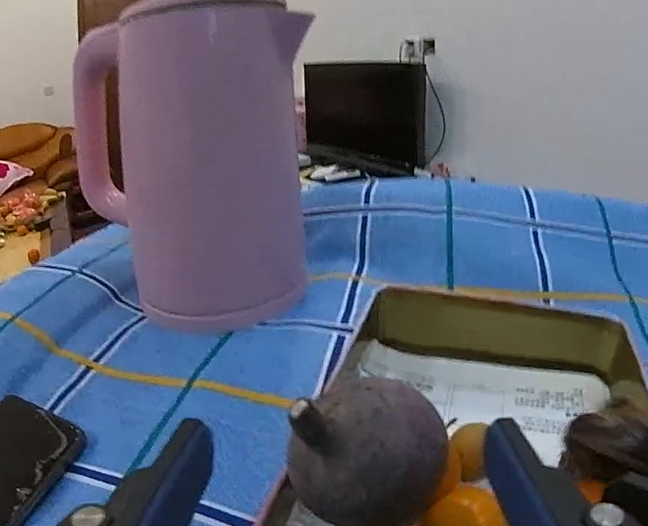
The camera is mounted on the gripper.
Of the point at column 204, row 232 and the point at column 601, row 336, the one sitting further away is the point at column 204, row 232.
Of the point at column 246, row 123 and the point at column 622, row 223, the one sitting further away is the point at column 622, row 223.
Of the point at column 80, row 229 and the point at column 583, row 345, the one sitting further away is the point at column 80, row 229.
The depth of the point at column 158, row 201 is eleven inches.
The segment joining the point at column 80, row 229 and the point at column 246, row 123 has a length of ninety-six inches.
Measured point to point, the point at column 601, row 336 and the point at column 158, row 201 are eleven inches apart.
